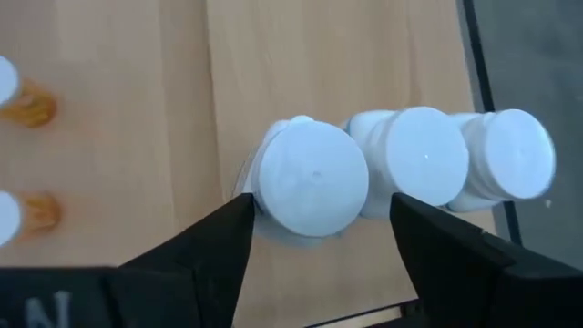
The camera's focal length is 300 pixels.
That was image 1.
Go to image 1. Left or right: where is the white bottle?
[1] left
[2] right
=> 2
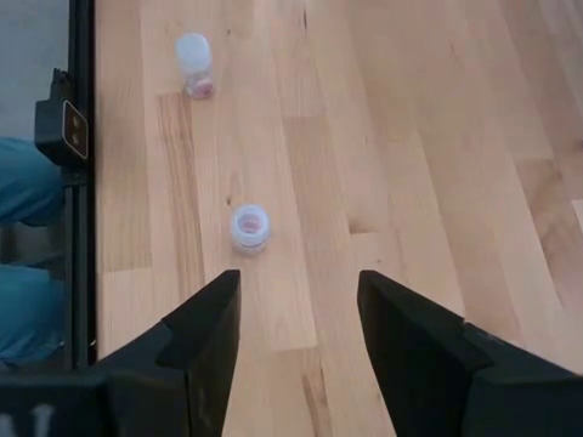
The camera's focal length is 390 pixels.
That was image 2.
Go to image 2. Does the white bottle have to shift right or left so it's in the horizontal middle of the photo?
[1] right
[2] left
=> 1
